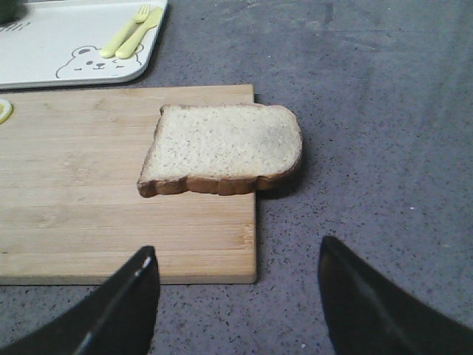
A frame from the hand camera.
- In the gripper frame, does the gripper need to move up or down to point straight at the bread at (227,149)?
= down
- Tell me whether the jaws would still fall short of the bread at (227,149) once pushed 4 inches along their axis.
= yes
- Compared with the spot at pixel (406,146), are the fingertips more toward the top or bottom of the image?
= bottom
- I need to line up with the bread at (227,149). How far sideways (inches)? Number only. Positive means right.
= -0.4
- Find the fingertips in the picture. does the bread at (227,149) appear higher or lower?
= higher
